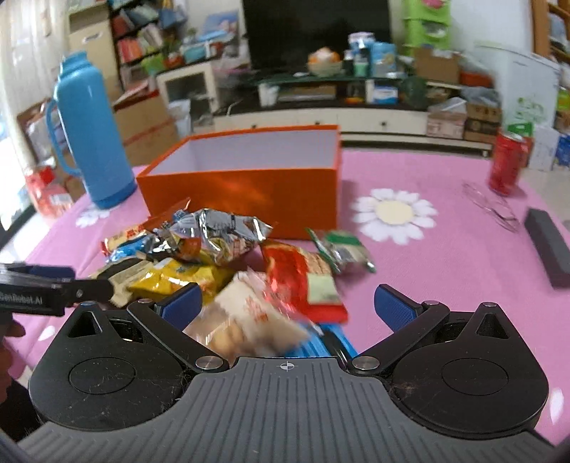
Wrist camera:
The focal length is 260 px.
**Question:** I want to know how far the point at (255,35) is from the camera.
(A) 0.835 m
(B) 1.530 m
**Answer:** (B) 1.530 m

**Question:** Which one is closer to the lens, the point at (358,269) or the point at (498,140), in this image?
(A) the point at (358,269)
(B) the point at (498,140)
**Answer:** (A) the point at (358,269)

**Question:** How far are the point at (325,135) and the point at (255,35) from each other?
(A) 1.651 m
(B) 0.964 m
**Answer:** (A) 1.651 m

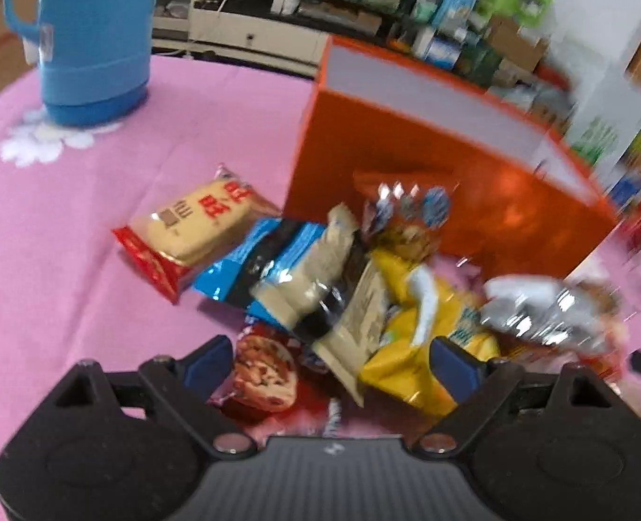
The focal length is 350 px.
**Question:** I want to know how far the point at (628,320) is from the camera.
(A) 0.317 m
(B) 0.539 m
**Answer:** (A) 0.317 m

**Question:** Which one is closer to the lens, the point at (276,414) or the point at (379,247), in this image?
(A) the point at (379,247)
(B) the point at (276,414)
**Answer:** (B) the point at (276,414)

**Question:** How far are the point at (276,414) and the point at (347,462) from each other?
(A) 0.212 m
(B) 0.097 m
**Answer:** (B) 0.097 m

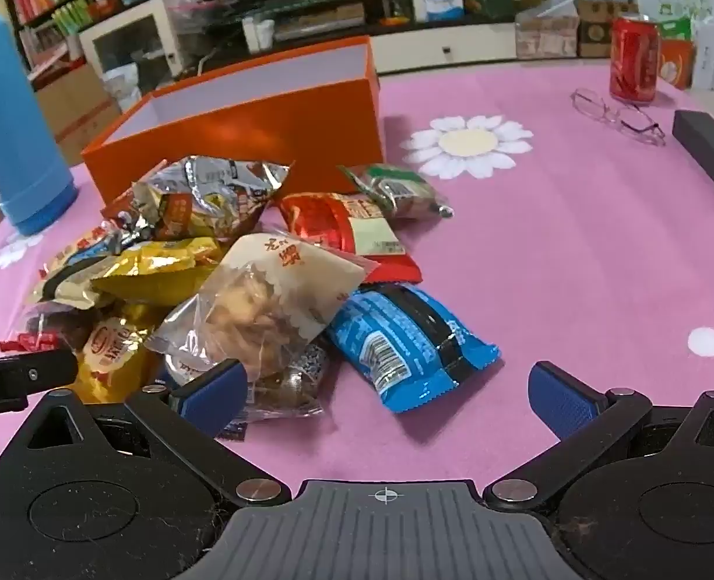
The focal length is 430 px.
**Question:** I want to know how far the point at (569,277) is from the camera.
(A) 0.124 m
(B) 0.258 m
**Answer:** (B) 0.258 m

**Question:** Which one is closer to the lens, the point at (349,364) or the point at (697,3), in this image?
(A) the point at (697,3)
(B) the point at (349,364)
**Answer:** (B) the point at (349,364)

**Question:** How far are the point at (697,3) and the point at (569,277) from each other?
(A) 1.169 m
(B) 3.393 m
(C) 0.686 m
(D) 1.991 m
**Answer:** (D) 1.991 m

